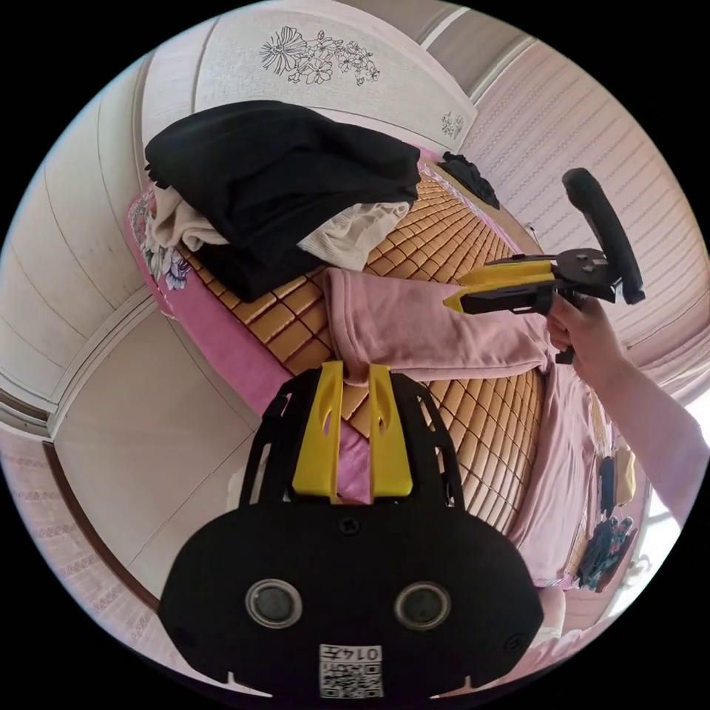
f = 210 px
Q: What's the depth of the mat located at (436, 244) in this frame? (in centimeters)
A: 31.3 centimeters.
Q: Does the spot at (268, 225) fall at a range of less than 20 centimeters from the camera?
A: Yes.
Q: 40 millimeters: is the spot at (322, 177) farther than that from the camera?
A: Yes.
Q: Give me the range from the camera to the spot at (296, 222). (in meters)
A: 0.126 meters.
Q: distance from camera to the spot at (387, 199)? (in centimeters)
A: 18.8 centimeters.
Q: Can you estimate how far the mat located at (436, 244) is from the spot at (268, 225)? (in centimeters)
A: 30.4 centimeters.
